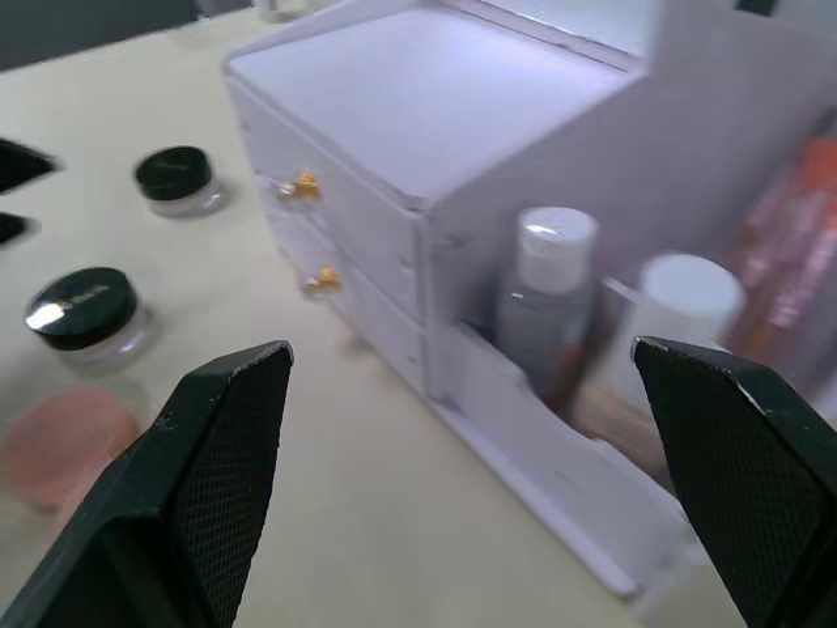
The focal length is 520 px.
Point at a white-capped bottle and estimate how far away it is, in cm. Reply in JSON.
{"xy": [547, 295], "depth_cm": 16.9}
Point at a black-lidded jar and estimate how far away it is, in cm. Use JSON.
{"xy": [88, 314], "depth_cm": 26.6}
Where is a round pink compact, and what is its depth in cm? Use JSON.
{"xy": [80, 428], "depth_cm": 23.4}
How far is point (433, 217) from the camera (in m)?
0.16
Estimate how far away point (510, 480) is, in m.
0.21
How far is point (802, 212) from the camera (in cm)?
19.5
